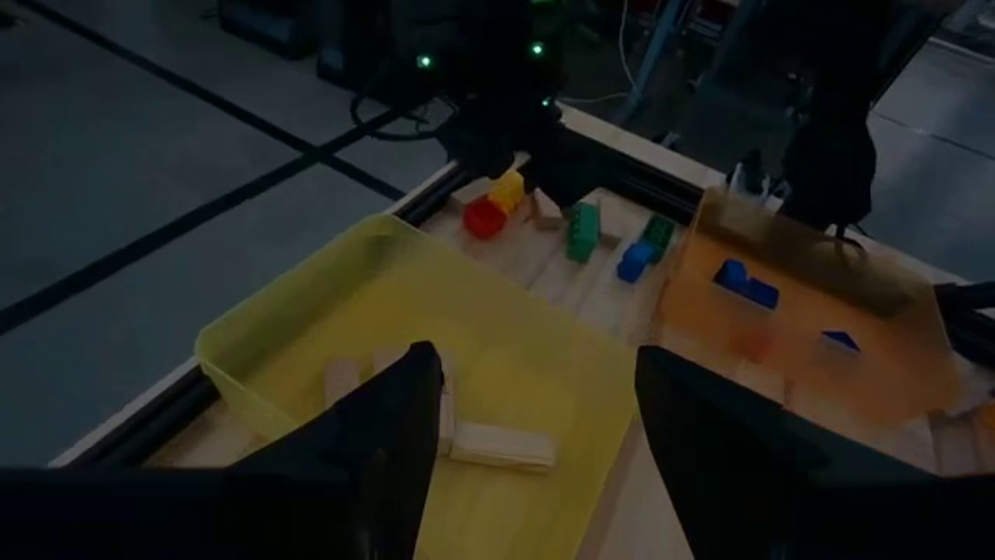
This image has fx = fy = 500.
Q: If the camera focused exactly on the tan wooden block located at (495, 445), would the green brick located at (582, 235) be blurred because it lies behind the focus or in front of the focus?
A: Behind the focus.
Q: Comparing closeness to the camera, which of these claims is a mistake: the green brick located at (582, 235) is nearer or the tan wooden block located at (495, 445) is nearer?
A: The green brick is nearer.
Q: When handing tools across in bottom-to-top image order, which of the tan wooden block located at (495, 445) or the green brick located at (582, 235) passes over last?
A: The green brick.
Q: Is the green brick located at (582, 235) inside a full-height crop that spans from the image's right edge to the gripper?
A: Yes.
